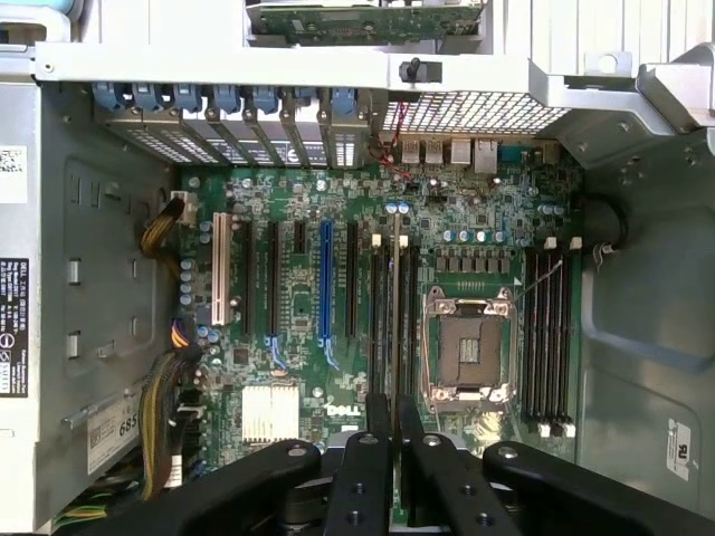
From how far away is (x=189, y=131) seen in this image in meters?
0.26

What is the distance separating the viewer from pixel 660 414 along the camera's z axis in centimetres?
26.4

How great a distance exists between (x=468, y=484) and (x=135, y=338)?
0.885ft

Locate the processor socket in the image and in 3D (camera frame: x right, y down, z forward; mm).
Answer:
[467, 348], at (89, 61, 352)

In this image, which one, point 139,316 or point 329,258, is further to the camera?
point 329,258

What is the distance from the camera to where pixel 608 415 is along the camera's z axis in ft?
1.04

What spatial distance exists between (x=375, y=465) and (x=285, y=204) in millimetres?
279

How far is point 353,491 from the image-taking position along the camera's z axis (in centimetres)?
8.4

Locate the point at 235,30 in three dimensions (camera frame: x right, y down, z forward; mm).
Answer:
(-102, -203, 364)

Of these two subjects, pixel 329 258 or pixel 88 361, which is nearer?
pixel 88 361

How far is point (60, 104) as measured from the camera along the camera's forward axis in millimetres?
210

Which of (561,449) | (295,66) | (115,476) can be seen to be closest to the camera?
(295,66)

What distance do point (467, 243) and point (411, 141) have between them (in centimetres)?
9.2

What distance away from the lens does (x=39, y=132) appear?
199 mm

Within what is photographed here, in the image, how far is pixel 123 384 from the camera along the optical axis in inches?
11.01

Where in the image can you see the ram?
(394, 302)

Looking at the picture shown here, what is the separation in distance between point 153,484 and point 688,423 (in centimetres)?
31.8

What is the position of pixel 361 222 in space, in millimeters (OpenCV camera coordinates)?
(4, -40, 351)

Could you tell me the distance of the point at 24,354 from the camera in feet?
0.66
